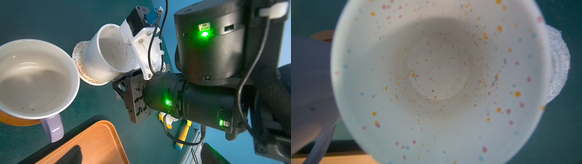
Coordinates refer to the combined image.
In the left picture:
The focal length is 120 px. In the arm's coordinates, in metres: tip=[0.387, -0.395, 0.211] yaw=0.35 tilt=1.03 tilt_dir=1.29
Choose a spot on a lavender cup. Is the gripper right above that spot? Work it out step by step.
Lavender cup: pixel (29, 80)
Going straight down, the gripper lands at: (66, 132)
Gap right in the picture ≈ -0.069 m
Gap up in the picture ≈ 0.079 m
Picture right, in the arm's axes = (cos(yaw), sin(yaw)) = (cos(0.35), sin(0.35)) = (0.939, 0.343)
Picture up, in the arm's axes = (-sin(yaw), cos(yaw)) = (-0.343, 0.939)
Move = gap right × picture right + gap up × picture up = -0.069 × (0.939, 0.343) + 0.079 × (-0.343, 0.939) = (-0.092, 0.051) m
Target = tip + move = (0.387, -0.395) + (-0.092, 0.051) = (0.295, -0.344) m
Length of the move = √((-0.092)² + 0.051²) = 0.105 m
Lined up (within 0.02 m)? 0.105 ≥ 0.02, so no
